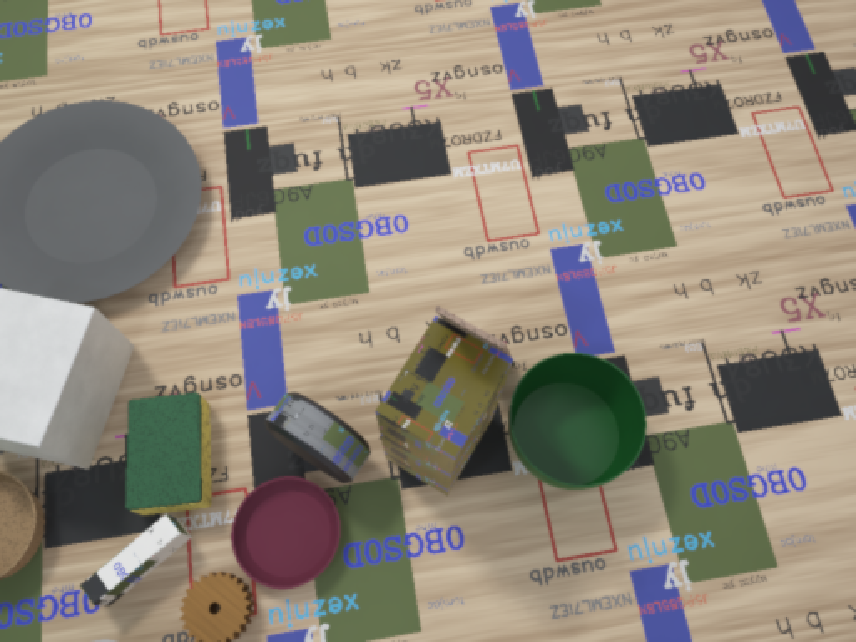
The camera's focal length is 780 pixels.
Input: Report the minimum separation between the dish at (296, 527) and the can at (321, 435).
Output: approx. 12 mm
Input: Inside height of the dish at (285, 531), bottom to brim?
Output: approx. 14 mm
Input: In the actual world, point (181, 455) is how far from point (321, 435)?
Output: approx. 128 mm
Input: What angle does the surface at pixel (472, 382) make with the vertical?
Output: approx. 90°
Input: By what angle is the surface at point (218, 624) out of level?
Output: approx. 0°
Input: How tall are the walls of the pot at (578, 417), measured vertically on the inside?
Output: approx. 55 mm
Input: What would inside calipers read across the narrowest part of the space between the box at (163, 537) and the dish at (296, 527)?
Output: approx. 35 mm
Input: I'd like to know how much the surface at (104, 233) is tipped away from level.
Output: approx. 0°
